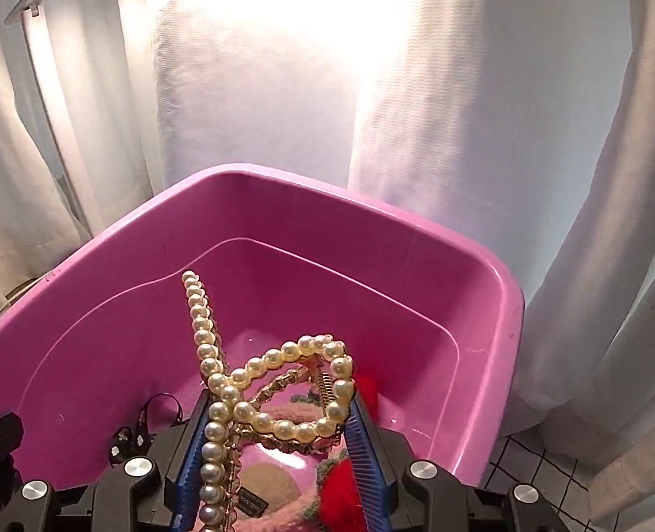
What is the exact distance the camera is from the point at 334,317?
0.31 meters

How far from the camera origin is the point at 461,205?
212mm

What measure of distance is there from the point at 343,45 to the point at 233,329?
305mm

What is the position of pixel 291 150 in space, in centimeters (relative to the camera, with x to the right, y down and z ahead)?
(-3.4, -11.7, 34.2)

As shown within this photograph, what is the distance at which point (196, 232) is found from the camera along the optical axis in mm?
274

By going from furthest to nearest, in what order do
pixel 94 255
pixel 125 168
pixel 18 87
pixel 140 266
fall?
pixel 125 168, pixel 18 87, pixel 140 266, pixel 94 255

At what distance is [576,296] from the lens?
0.19 meters

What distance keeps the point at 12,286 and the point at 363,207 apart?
0.57 meters

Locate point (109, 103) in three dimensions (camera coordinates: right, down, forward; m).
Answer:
(-0.302, -0.253, 0.406)

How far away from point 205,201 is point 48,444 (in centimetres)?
23.4

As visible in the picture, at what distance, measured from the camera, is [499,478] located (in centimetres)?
26.8

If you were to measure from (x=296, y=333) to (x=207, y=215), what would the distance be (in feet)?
0.48

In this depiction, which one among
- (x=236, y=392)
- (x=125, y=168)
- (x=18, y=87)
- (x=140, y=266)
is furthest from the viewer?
(x=125, y=168)

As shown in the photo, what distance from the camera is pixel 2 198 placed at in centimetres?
33.1

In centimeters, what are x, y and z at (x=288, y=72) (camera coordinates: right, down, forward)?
(-3.0, -18.1, 29.2)

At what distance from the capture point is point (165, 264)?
0.844ft

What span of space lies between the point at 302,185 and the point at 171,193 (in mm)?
98

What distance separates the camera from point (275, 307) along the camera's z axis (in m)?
0.34

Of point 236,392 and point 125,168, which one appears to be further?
point 125,168

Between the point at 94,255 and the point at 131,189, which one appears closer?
the point at 94,255

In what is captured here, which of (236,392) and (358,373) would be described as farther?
(358,373)

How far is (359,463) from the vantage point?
0.285 feet

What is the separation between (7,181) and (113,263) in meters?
0.31
